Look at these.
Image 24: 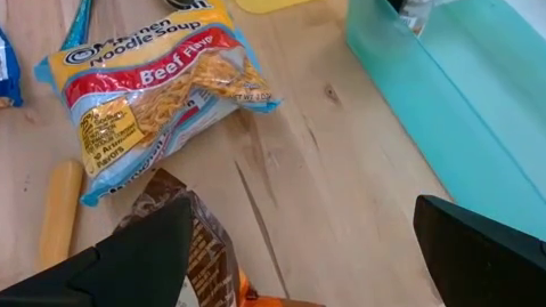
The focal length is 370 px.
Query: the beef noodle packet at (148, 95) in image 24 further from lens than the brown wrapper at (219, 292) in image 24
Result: Yes
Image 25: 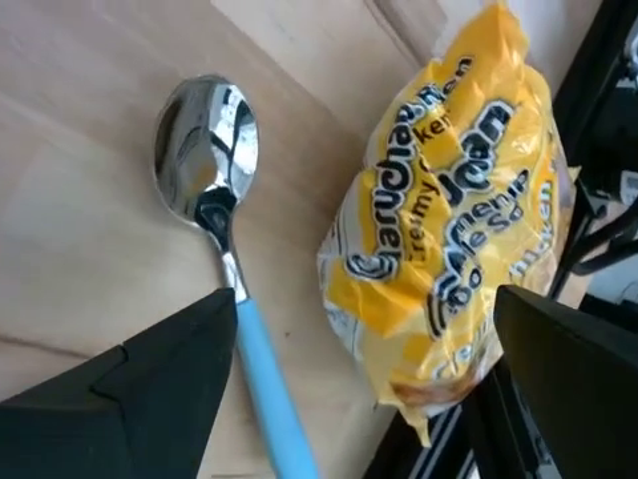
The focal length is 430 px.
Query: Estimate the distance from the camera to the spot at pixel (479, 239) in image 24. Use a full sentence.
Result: In camera coordinates, the spot at pixel (479, 239) in image 24 has a depth of 84 mm.
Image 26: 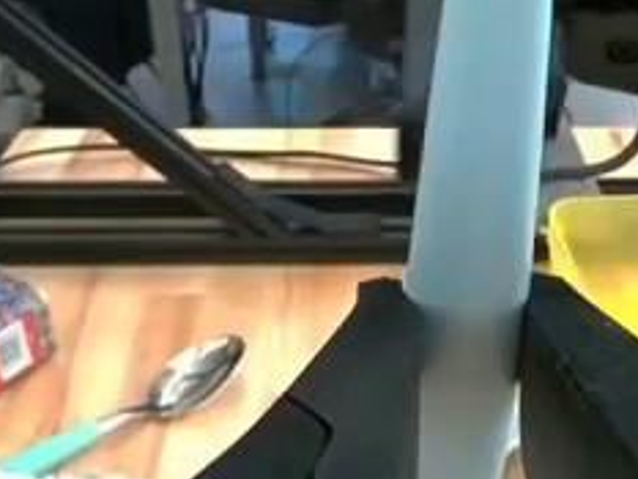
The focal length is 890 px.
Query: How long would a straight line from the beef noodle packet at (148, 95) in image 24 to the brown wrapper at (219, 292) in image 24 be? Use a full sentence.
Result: As the crow flies, the beef noodle packet at (148, 95) in image 24 to the brown wrapper at (219, 292) in image 24 is 112 mm.
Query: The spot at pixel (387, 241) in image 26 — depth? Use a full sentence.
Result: In camera coordinates, the spot at pixel (387, 241) in image 26 has a depth of 567 mm.
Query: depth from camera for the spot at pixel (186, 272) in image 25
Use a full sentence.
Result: The spot at pixel (186, 272) in image 25 appears at a camera distance of 128 mm.
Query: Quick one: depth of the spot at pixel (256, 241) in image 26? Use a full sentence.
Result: The camera is separated from the spot at pixel (256, 241) in image 26 by 574 mm.
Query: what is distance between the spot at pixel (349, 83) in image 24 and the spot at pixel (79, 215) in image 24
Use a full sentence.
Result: The distance separating the spot at pixel (349, 83) in image 24 and the spot at pixel (79, 215) in image 24 is roughly 203 mm.
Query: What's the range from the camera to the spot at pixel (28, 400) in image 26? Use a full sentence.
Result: The camera sees the spot at pixel (28, 400) in image 26 at a depth of 485 mm.
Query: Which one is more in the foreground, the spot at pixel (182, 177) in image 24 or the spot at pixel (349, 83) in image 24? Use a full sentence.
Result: Of the two, the spot at pixel (182, 177) in image 24 and the spot at pixel (349, 83) in image 24, the one nearest the camera is the spot at pixel (182, 177) in image 24.
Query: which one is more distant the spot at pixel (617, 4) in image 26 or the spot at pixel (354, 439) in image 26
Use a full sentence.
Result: Depth comparison of the spot at pixel (617, 4) in image 26 and the spot at pixel (354, 439) in image 26: the farther is the spot at pixel (617, 4) in image 26.
